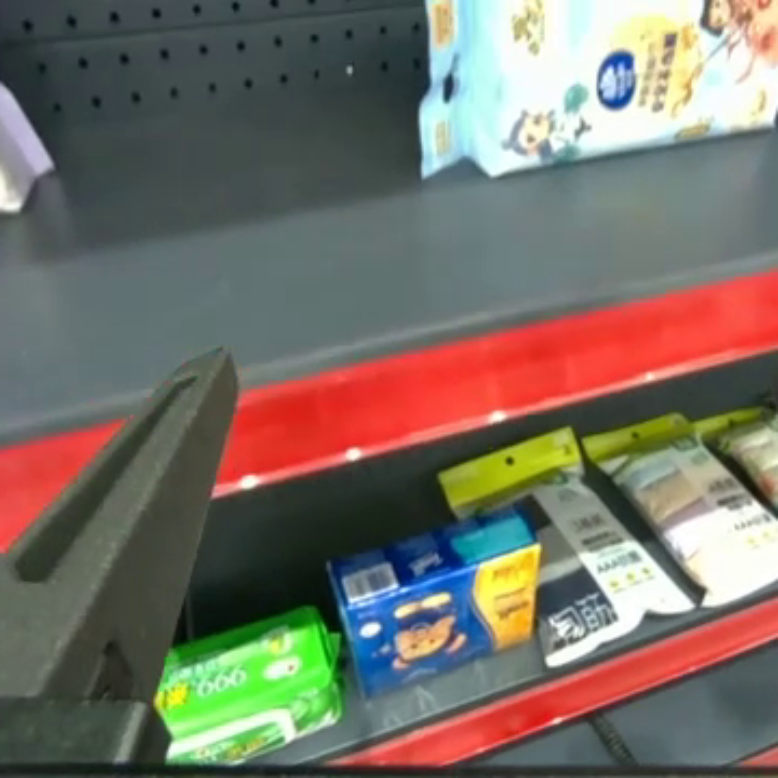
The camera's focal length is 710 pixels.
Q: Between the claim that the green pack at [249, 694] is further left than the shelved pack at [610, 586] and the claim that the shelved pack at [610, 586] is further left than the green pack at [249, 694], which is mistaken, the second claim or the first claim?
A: the second claim
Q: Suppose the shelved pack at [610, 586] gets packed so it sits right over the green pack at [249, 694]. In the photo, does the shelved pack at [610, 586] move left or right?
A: left
